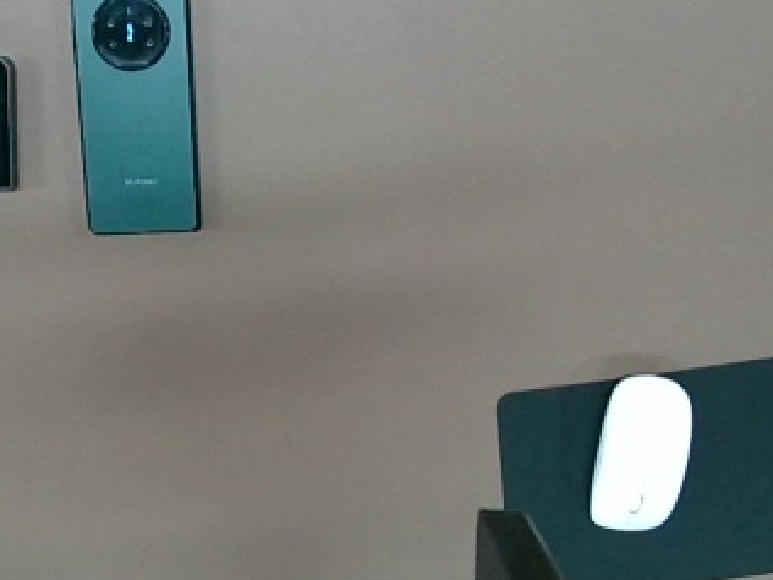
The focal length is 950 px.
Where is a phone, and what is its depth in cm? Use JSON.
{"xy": [128, 28], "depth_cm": 57.5}
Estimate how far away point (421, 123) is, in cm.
60.1
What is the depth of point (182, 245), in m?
0.614
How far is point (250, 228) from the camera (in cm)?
61.3
